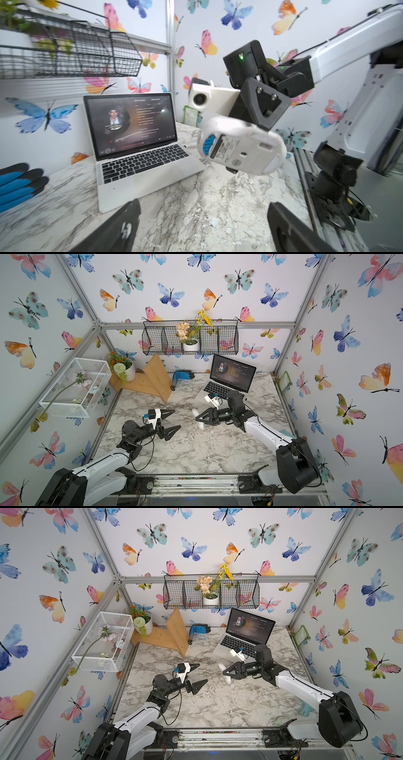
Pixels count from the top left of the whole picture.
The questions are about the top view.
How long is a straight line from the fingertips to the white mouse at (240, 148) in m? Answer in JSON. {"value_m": 0.078}
